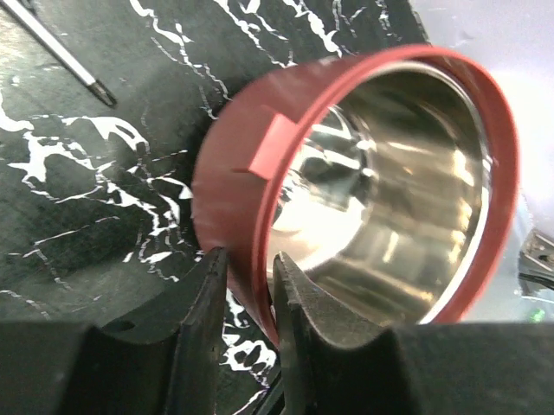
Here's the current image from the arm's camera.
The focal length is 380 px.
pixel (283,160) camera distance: 4.6 in.
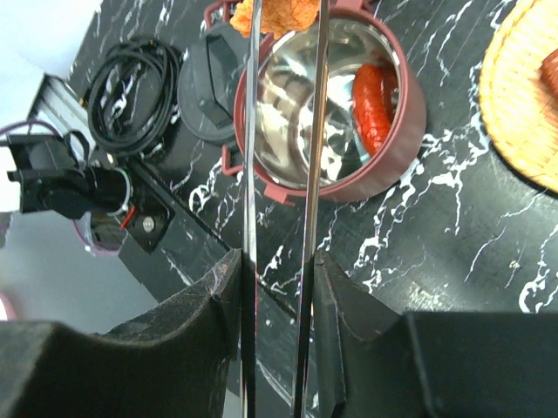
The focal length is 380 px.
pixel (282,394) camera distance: 15.2 in.
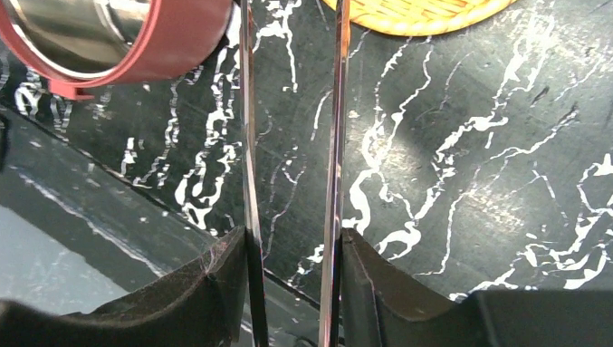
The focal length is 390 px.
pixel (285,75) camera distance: 11.9 in.
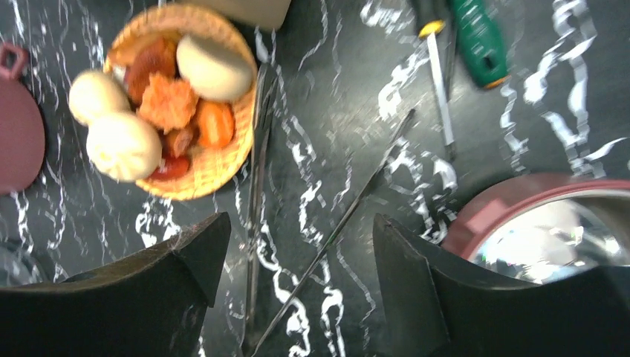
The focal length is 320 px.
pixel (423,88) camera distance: 10.2 in.
